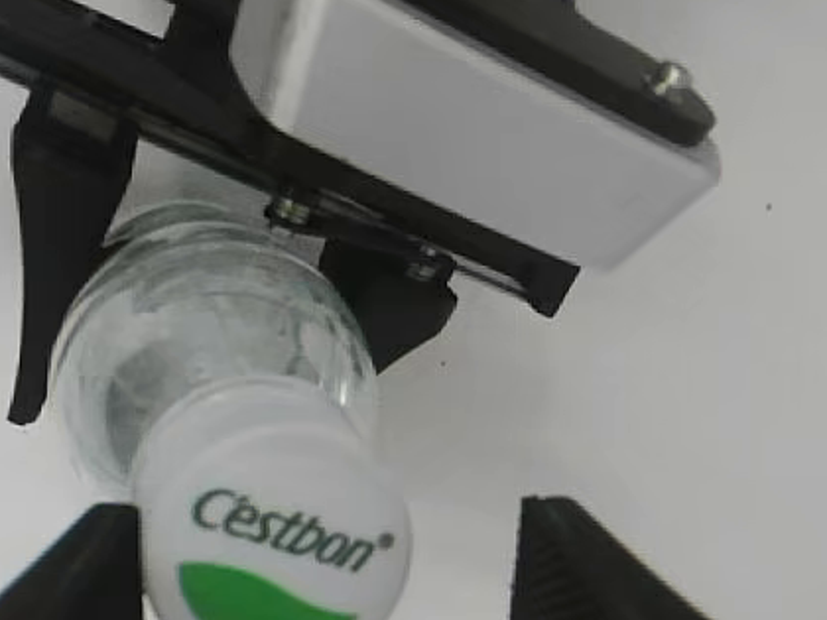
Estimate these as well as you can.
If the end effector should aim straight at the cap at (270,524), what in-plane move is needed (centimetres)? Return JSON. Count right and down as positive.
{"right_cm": -0.7, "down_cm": -1.9}
